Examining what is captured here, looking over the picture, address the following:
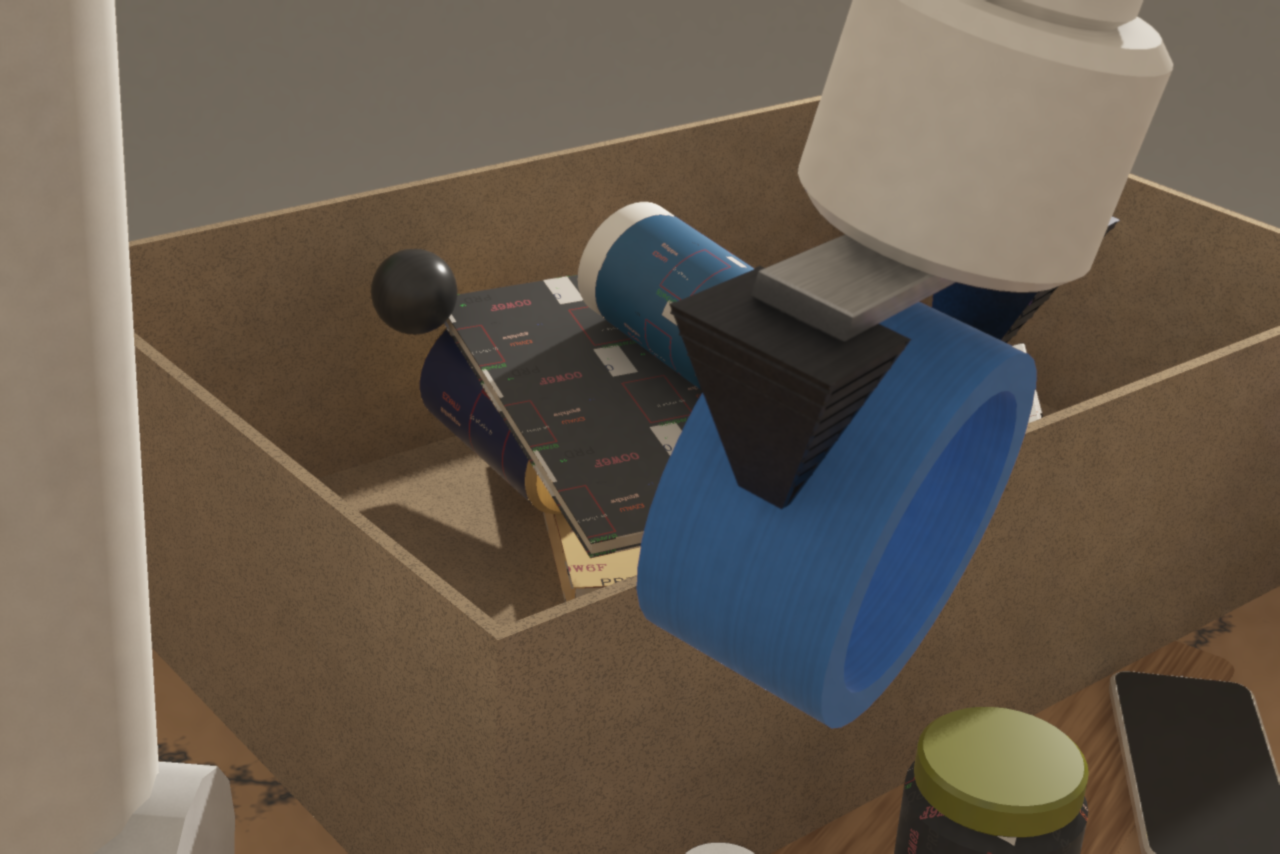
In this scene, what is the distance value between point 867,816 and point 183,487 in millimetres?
342

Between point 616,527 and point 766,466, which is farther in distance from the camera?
point 616,527

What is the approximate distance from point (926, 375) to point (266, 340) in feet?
2.244

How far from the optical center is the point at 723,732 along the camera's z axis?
0.750 metres

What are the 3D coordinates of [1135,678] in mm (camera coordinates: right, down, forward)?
(249, 126, 927)

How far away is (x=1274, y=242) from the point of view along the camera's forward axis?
1.046m

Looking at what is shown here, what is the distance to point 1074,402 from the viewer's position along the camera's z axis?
3.908 ft

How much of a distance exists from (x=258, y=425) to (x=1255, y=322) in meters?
0.573

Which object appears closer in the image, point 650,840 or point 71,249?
point 71,249

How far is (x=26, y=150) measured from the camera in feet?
1.603

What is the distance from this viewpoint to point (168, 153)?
12.487 feet

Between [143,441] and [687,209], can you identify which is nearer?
[143,441]

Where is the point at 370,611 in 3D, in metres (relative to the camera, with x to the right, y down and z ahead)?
(-0.105, 0.072, 0.717)

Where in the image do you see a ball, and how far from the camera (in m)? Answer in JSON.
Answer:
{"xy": [414, 291], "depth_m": 0.975}

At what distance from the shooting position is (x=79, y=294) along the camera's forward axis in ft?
1.684

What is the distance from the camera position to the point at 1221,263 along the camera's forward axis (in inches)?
42.39

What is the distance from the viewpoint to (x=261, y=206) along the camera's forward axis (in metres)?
3.571

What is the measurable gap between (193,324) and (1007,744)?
49.5 centimetres
